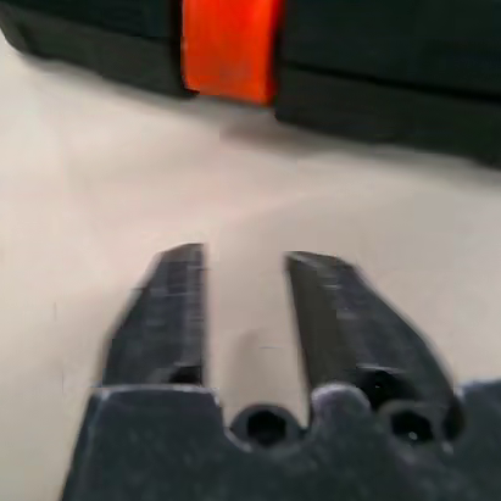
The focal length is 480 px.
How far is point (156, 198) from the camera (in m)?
0.167
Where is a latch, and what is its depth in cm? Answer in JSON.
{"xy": [232, 33], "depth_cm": 14.9}
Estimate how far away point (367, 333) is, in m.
0.075
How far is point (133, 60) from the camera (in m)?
0.177
